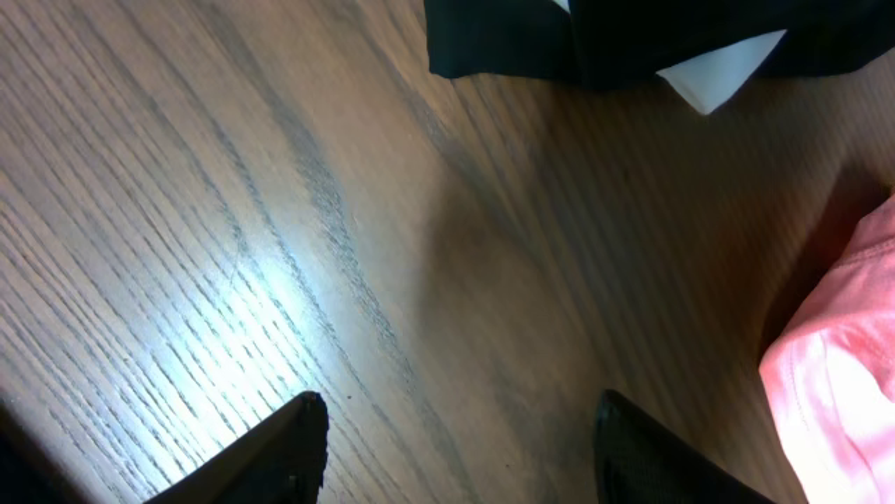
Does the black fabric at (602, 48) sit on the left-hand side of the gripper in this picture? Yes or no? no
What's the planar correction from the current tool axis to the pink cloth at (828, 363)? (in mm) You'd move 152 millimetres to the right and 47 millimetres down.
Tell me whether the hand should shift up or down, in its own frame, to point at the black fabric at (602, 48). Move up.
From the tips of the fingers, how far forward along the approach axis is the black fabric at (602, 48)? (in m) Still 0.055 metres.
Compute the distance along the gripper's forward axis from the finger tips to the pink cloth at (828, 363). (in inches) About 2.8 inches, forward only.
